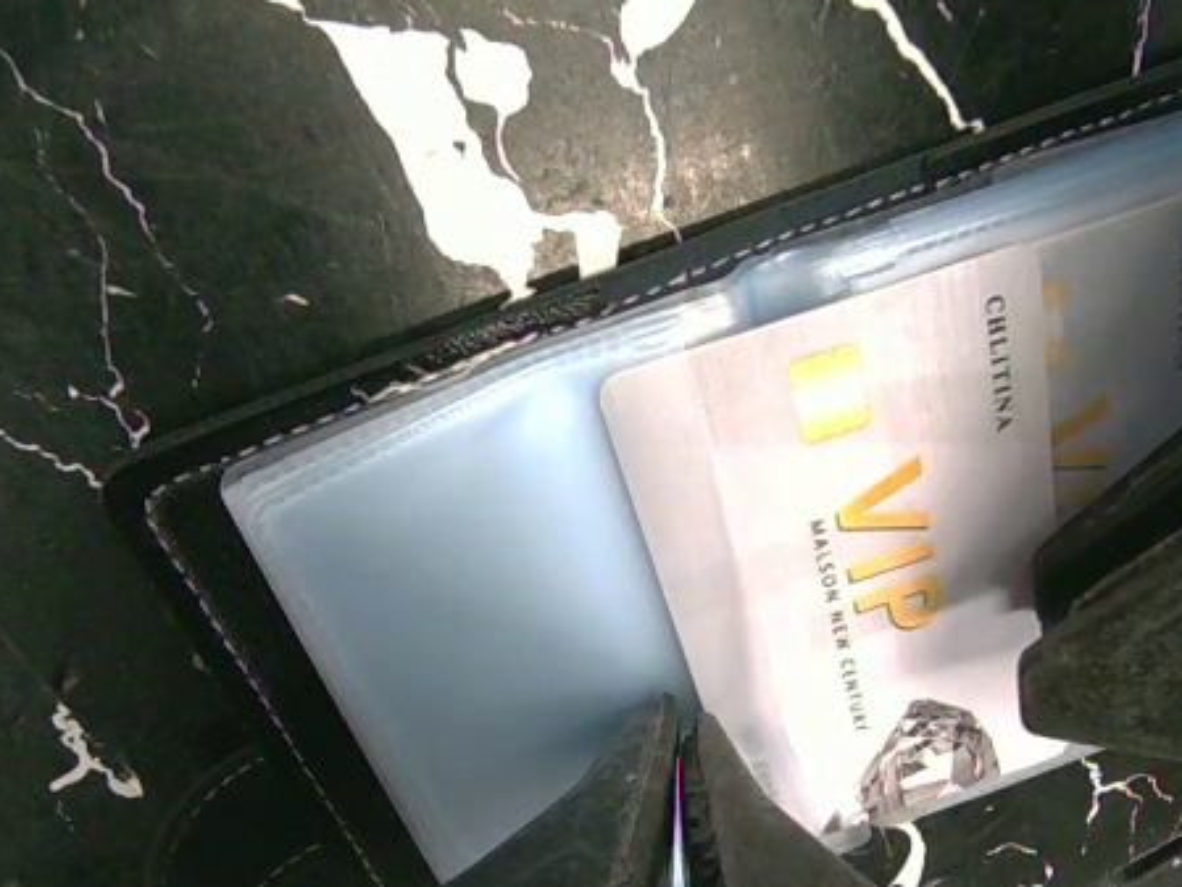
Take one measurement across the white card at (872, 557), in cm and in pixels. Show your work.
True size ≈ 5.5 cm
Endpoints: (675, 622), (1050, 500)
Size in pixels = √((1050 - 675)² + (622 - 500)²) = 394 px
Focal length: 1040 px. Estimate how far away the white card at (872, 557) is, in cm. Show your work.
Distance from the camera = focal length · true size / size in pixels = 1040 · 5.5 / 394 = 14.5 cm
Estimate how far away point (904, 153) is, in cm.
12.6
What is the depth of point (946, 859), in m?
0.198
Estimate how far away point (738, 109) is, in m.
0.116
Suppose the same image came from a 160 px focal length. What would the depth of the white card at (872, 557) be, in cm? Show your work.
Distance from the camera = focal length · true size / size in pixels = 160 · 5.5 / 394 = 2.2 cm
